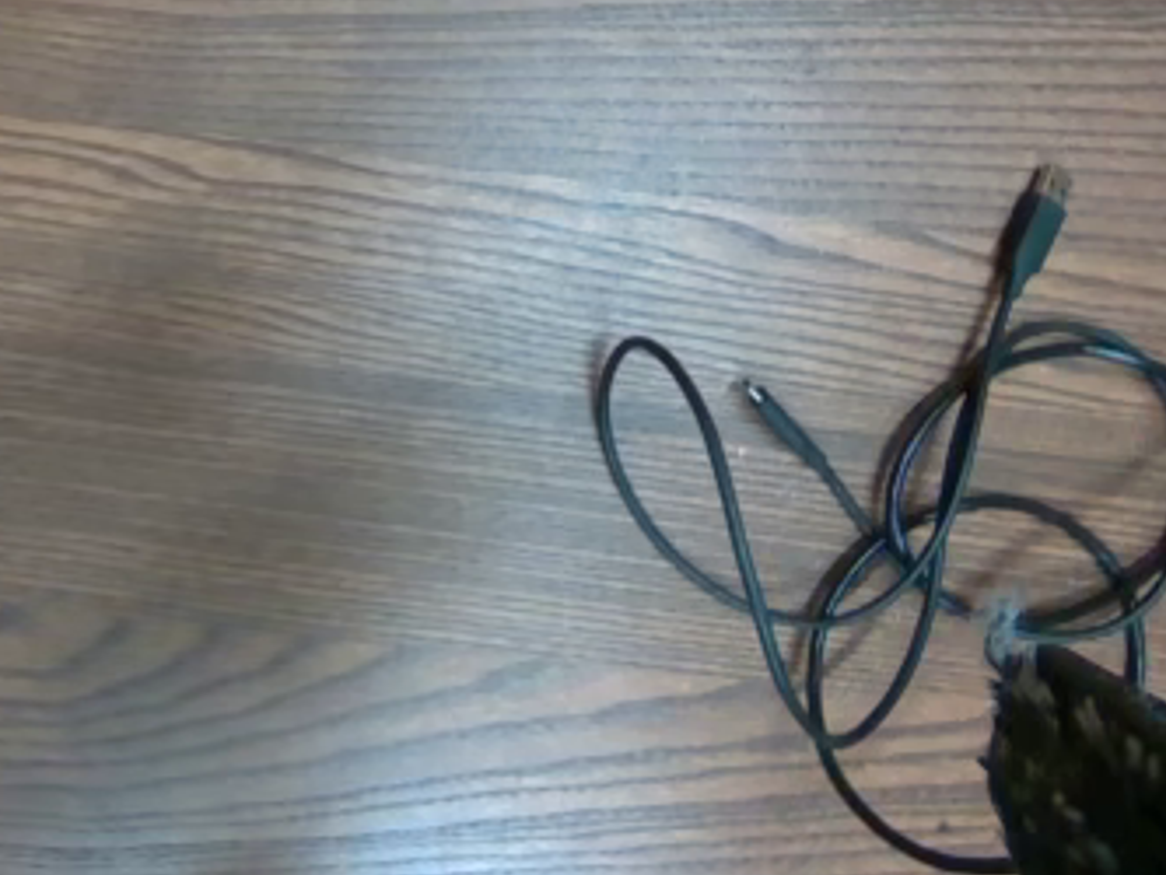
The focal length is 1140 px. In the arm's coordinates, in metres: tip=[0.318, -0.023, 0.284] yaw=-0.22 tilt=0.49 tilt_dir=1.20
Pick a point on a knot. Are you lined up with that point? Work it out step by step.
Knot: pixel (978, 516)
Going straight down, the gripper lands at: (380, 408)
Offset right in the image ~ 0.212 m
Offset up in the image ~ -0.038 m
Image right, in the arm's axes = (cos(yaw), sin(yaw)) = (cos(-0.22), sin(-0.22)) = (0.976, -0.218)
Image up, in the arm's axes = (-sin(yaw), cos(yaw)) = (0.218, 0.976)
Move = offset right * image right + offset up * image up = 0.212 * (0.976, -0.218) + (-0.038) * (0.218, 0.976) = (0.199, -0.083) m
Goal = tip + move = (0.318, -0.023) + (0.199, -0.083) = (0.517, -0.106) m
Distance to move = sqrt(0.199**2 + (-0.083)**2) = 0.216 m
Lined up (within 0.02 m)? 0.216 >= 0.02, so no
